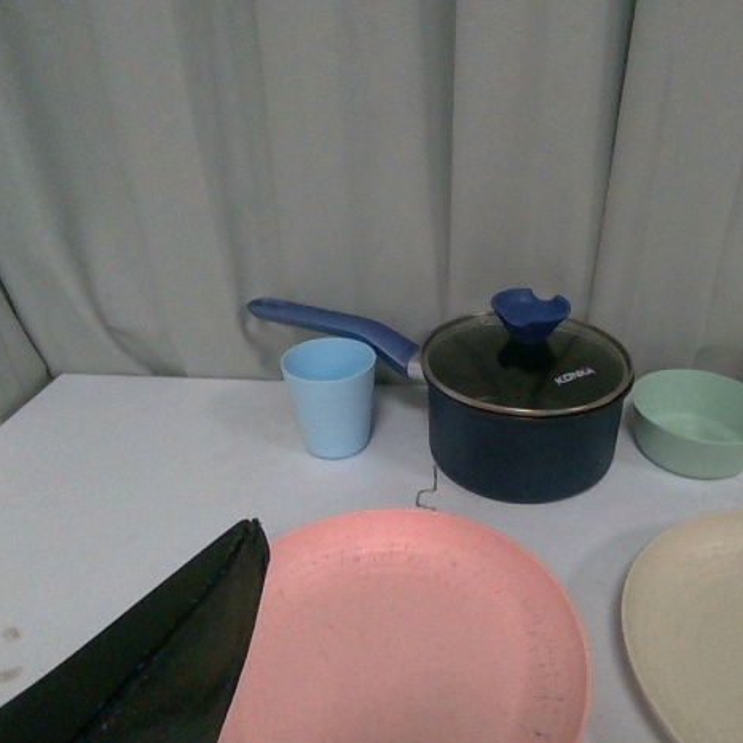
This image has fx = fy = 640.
Is the pink plate at (410, 648) found on the right side of the jaws from the camera's view? No.
What's the remaining forward stroke to the pink plate at (410, 648)? 17.5 centimetres more.
